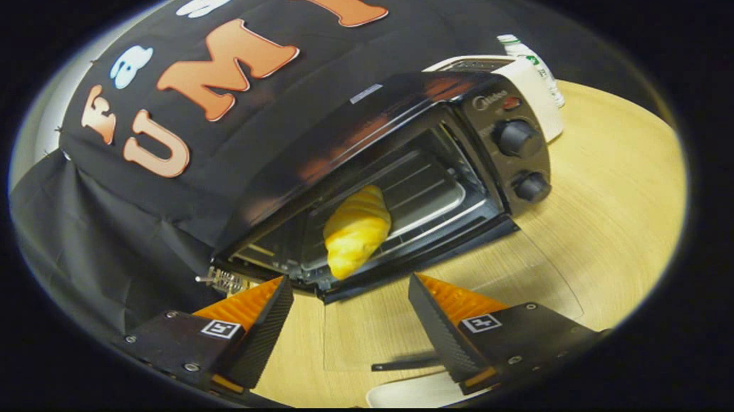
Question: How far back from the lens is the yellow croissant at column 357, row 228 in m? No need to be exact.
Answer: 0.25

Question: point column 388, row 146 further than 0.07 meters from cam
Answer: Yes.

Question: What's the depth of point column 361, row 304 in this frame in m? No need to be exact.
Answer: 0.32

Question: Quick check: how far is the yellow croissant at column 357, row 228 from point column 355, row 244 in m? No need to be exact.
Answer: 0.02

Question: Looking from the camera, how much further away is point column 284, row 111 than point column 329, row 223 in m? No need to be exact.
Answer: 0.39

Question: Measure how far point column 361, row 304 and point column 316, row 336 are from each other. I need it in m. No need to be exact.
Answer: 0.11

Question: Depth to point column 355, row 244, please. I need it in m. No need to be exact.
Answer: 0.24

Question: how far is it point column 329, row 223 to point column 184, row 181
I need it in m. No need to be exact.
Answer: 0.89

